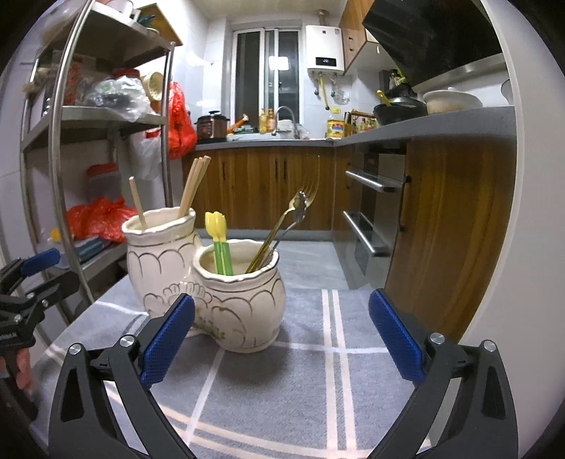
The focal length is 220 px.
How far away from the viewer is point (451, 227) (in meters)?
0.315

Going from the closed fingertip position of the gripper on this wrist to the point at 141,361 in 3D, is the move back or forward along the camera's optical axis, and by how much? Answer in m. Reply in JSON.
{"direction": "back", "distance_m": 0.073}

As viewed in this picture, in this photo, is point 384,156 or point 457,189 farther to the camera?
point 384,156

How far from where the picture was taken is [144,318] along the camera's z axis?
231 millimetres

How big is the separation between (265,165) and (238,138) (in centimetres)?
60.5

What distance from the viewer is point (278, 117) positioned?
1.934 m

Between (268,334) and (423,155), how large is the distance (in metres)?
0.481

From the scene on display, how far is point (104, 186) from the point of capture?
669 millimetres

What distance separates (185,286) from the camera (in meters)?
0.184

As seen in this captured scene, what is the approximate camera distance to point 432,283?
37.0 centimetres

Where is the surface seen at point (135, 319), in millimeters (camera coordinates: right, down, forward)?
(-197, 114, 225)

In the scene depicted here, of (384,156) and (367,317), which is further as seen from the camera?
(384,156)

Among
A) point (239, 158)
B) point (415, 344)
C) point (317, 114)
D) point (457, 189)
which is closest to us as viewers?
point (415, 344)

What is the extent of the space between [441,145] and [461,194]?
0.116 meters

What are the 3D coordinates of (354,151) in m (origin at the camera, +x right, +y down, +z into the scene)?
(0.366, -0.422, 1.030)

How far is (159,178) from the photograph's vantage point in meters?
1.268

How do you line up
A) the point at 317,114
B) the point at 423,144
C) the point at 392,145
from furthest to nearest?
the point at 317,114 > the point at 392,145 > the point at 423,144

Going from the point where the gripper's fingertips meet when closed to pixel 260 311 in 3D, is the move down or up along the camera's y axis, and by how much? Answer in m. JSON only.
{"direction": "down", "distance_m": 0.031}

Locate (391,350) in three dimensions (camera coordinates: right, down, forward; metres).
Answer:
(0.049, 0.053, 0.079)

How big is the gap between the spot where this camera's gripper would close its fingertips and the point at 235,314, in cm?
6.6

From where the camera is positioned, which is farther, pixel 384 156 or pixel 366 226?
pixel 366 226

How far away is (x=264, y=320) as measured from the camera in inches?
7.22

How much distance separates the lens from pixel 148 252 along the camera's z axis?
170 mm

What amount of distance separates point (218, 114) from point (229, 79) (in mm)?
691

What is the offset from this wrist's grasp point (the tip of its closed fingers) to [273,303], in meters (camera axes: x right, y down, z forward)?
(-0.009, 0.026, 0.060)

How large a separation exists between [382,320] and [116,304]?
13.52 inches

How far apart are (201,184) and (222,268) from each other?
62.64 inches
